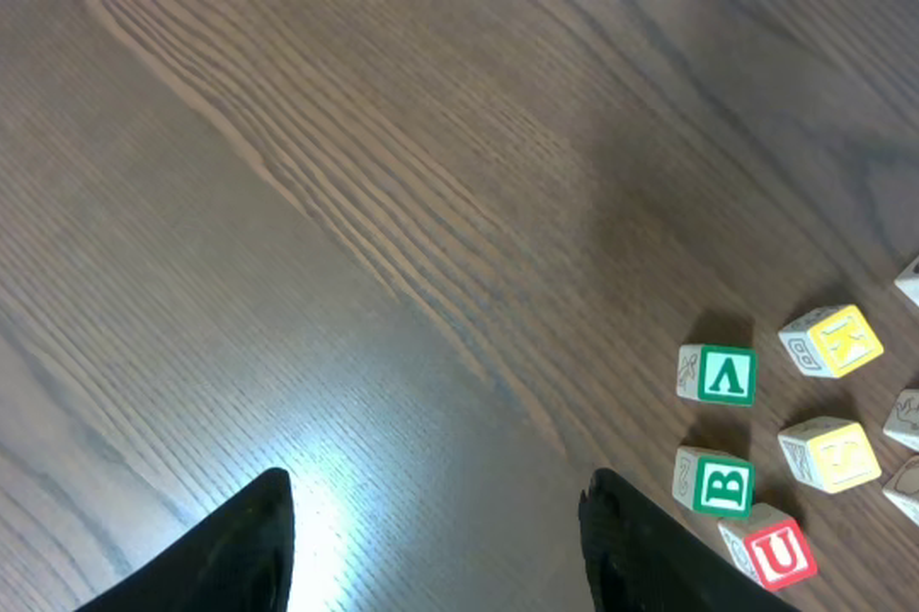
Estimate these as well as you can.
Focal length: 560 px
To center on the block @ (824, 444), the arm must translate right.
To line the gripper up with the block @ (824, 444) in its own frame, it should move 8.2 inches right and 4.8 inches down.
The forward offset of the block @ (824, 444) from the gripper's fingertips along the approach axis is 6.2 inches.
